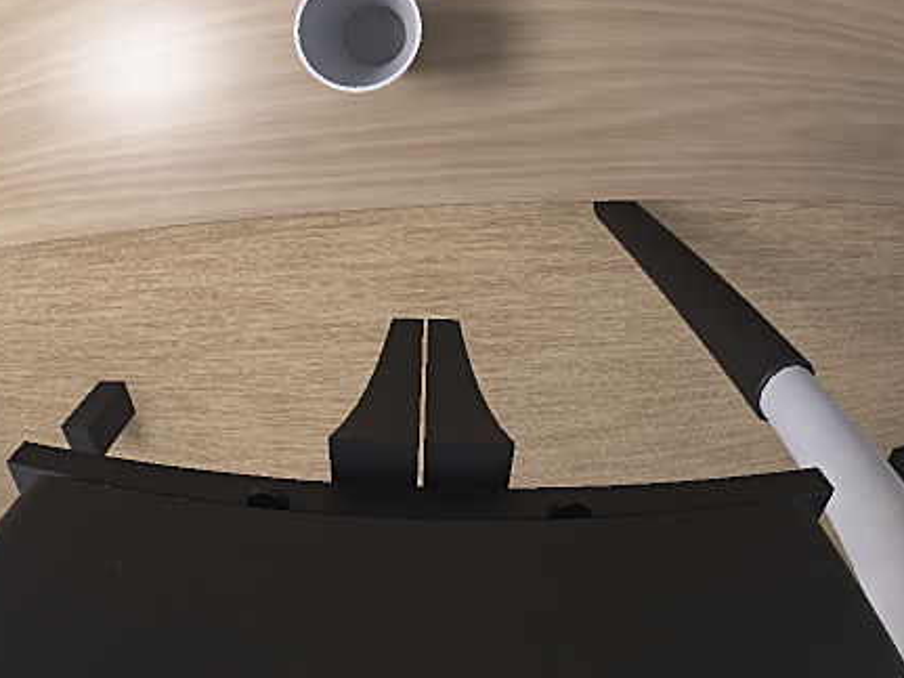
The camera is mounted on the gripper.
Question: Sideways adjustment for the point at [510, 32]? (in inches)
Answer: right: 3

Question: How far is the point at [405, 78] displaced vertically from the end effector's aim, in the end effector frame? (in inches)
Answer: up: 2

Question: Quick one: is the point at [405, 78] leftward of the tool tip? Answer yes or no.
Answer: yes

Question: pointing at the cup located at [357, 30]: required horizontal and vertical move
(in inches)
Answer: left: 2, then up: 4

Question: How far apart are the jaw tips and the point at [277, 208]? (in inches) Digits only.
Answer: 16

